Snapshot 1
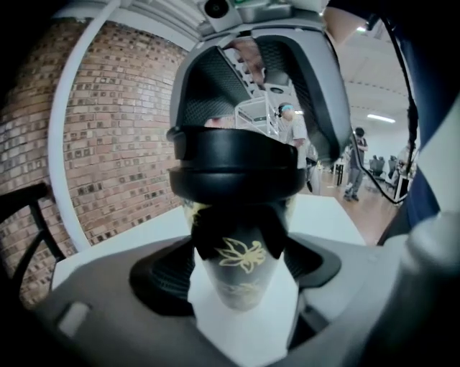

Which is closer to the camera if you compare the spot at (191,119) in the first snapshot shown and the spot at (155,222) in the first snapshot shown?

the spot at (191,119) in the first snapshot shown

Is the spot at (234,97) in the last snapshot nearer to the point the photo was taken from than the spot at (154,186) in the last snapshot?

yes

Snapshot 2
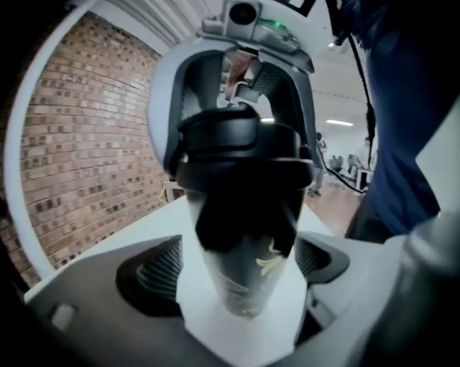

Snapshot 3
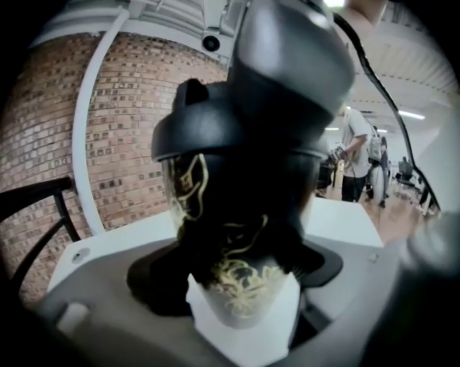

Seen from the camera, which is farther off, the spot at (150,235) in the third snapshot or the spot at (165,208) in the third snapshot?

the spot at (165,208) in the third snapshot

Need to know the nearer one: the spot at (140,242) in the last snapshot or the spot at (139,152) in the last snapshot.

the spot at (140,242) in the last snapshot

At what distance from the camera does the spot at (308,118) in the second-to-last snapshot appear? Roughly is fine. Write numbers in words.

eighty-five millimetres

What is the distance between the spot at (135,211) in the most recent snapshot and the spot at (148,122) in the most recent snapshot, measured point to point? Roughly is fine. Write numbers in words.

seven hundred thirty-one millimetres

